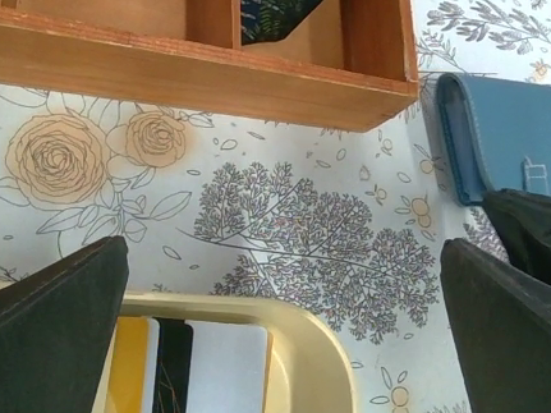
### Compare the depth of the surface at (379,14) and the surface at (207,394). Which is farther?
The surface at (379,14).

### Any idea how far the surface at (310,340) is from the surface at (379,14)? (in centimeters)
15.9 cm.

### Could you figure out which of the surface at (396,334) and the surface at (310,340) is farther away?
The surface at (396,334).

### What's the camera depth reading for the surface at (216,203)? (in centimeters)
24.7 cm.

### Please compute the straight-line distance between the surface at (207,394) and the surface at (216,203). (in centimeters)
8.0 cm.

